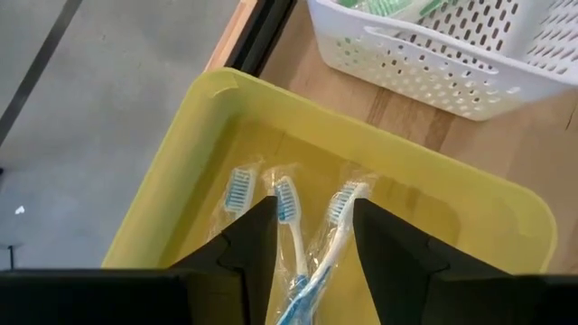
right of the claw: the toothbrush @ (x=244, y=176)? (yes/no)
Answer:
No
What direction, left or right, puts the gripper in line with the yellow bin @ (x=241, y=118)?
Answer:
The yellow bin? left.
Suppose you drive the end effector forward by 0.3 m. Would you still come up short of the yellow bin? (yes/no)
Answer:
No
